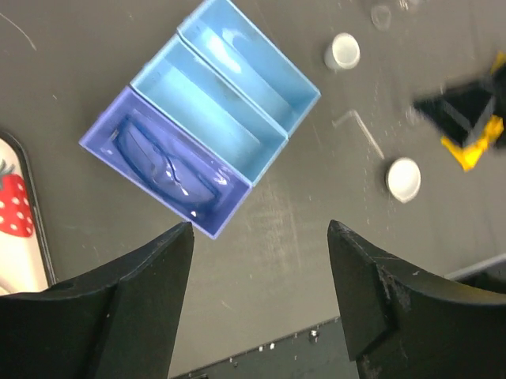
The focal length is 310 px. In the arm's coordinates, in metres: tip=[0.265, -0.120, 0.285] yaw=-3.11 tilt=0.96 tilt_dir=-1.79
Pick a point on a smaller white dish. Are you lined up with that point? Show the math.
Smaller white dish: pixel (403, 175)
Going straight down, the gripper lands at: (192, 214)
Error right in the image ≈ 0.334 m
Error up in the image ≈ 0.057 m
Image right, in the arm's axes = (cos(yaw), sin(yaw)) = (cos(-3.11), sin(-3.11)) = (-1.000, -0.032)
Image up, in the arm's axes = (-sin(yaw), cos(yaw)) = (0.032, -1.000)
Move = error right × image right + error up × image up = 0.334 × (-1.000, -0.032) + 0.057 × (0.032, -1.000) = (-0.332, -0.068) m
Goal = tip + move = (0.265, -0.120) + (-0.332, -0.068) = (-0.067, -0.188) m
Distance to move = √((-0.332)² + (-0.068)²) = 0.339 m
Lined up (within 0.02 m)? 0.339 ≥ 0.02, so no
